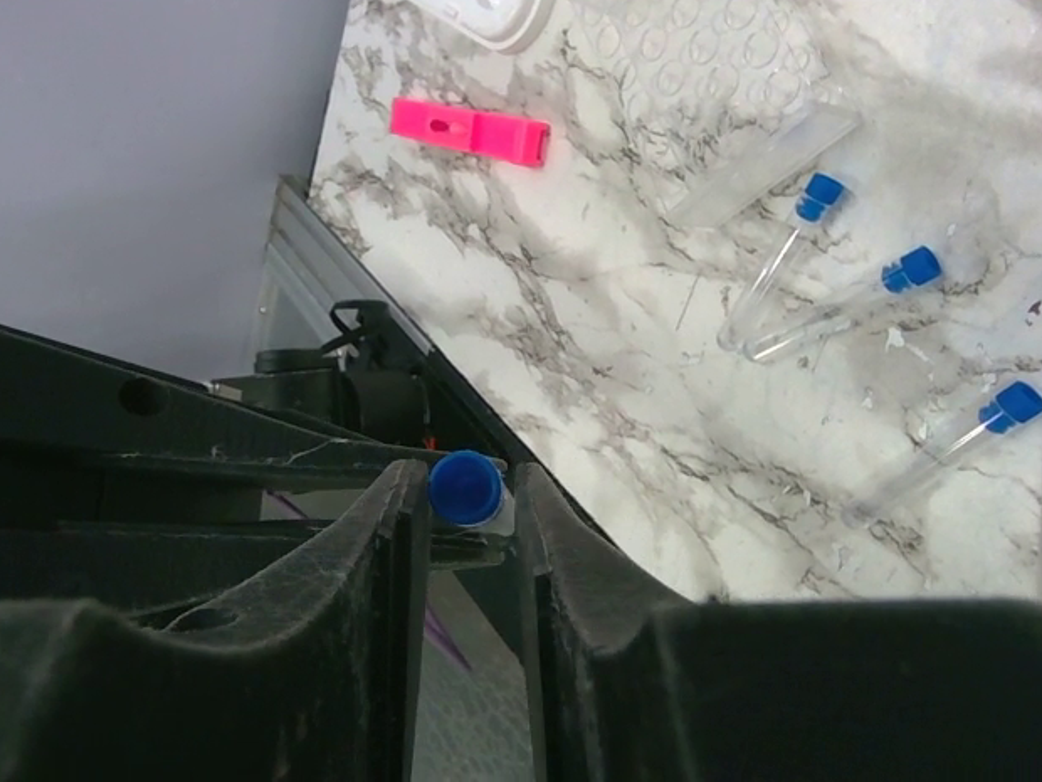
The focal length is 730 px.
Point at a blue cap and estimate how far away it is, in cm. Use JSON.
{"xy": [464, 480], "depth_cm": 13.2}
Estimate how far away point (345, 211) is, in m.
0.60
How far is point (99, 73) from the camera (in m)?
0.54
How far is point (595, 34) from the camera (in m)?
0.38
